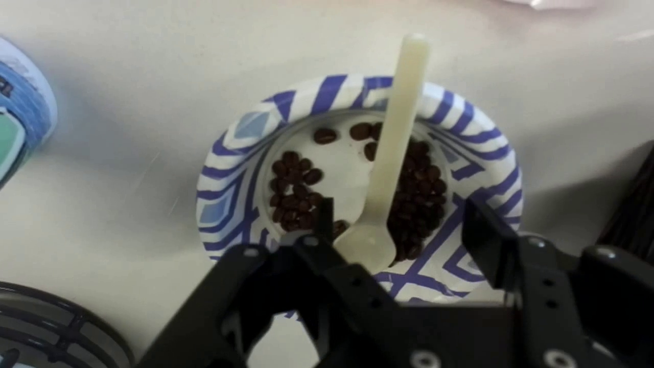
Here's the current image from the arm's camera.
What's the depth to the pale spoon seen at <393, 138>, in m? About 0.139 m.
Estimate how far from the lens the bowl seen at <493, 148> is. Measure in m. About 0.147 m from the camera.
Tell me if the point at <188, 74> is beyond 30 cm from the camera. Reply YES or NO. NO.
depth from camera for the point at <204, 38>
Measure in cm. Approximately 15.9 cm.
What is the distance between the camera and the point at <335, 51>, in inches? Roughly 6.4 in from the viewpoint.
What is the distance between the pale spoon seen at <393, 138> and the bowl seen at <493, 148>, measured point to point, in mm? 42 mm or so.
